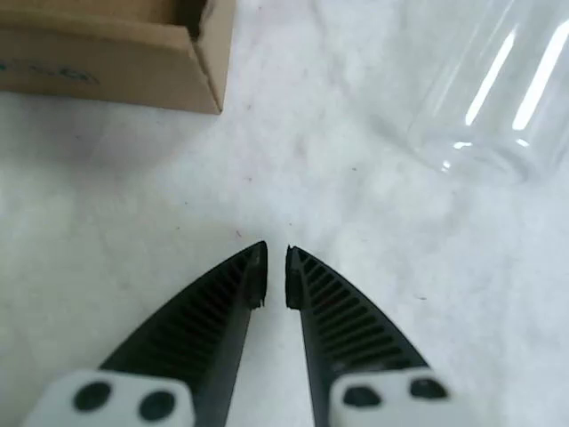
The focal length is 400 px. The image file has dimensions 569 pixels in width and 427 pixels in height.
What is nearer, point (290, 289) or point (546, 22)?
point (290, 289)

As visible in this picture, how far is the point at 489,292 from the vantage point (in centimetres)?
14.5

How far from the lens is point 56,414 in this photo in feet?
0.221

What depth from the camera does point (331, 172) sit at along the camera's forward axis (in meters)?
0.150

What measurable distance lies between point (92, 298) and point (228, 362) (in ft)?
0.233

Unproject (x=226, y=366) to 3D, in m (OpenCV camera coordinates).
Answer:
(-0.012, 0.037, 0.096)

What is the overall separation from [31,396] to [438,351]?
143 mm

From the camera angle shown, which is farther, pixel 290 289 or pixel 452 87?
pixel 452 87

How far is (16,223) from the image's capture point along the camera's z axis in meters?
0.146

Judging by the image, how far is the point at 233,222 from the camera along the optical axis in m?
0.147

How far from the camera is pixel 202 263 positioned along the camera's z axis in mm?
146

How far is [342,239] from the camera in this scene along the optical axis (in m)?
0.147

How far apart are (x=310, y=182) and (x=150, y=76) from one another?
6.5 centimetres

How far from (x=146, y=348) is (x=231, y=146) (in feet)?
0.272

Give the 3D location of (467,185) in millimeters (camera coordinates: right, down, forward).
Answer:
(69, -8, 150)

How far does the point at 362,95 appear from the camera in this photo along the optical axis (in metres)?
0.153

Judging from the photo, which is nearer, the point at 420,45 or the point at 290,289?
the point at 290,289

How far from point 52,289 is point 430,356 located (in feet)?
0.445

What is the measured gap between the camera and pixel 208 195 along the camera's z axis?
0.148 m

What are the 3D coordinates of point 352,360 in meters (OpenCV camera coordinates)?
(0.016, 0.033, 0.087)

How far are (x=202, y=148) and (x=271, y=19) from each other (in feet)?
0.186
